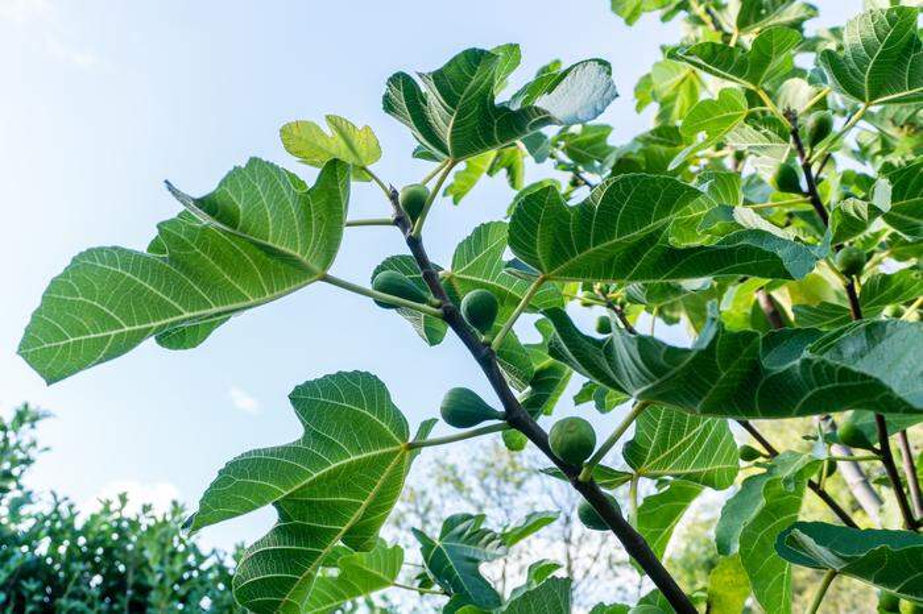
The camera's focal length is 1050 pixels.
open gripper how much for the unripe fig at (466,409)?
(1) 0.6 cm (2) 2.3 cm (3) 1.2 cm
2
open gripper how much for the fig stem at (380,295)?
0.5 cm.
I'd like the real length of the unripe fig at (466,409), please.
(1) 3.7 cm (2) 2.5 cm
1
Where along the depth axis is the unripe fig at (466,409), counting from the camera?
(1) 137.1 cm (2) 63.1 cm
2
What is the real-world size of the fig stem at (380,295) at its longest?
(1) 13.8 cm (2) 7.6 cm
2
